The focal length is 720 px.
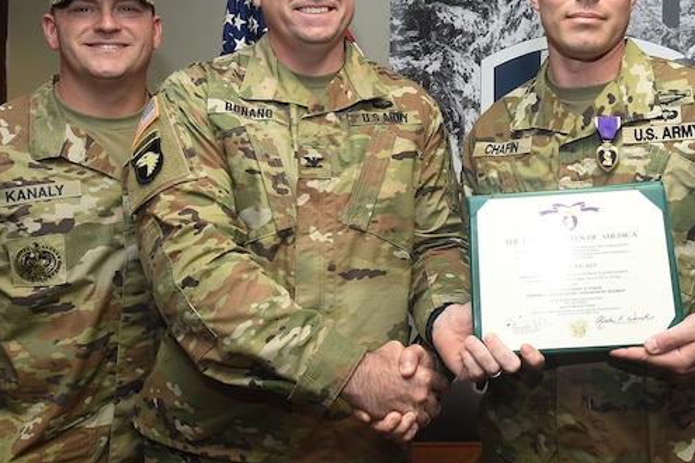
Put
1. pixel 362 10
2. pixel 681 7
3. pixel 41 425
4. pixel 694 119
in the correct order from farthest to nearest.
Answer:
pixel 362 10 > pixel 681 7 > pixel 41 425 > pixel 694 119

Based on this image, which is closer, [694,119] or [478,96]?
[694,119]

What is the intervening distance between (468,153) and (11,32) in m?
3.48

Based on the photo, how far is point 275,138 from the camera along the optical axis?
148 cm

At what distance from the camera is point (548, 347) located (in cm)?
121

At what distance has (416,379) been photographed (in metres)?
1.31

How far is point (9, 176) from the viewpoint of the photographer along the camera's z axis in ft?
5.35

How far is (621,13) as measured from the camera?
1397 mm

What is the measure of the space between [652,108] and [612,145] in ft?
0.35

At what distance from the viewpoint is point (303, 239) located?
1.46 metres

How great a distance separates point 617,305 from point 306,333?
1.75 ft

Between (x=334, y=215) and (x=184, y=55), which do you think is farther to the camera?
(x=184, y=55)

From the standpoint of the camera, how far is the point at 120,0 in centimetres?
177

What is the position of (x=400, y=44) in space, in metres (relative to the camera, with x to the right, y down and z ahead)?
(0.21, -0.74, 2.78)

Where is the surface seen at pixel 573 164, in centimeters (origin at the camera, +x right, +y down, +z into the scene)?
(46, -13, 142)

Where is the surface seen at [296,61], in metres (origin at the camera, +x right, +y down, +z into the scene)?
(-0.11, -0.37, 1.56)

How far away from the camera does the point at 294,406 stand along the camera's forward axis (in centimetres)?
145

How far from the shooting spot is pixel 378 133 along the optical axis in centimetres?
152

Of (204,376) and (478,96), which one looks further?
(478,96)

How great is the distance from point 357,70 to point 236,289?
58 centimetres

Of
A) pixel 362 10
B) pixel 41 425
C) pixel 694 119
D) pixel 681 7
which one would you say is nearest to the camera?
pixel 694 119

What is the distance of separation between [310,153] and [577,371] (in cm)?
69

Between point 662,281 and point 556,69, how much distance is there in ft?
1.76
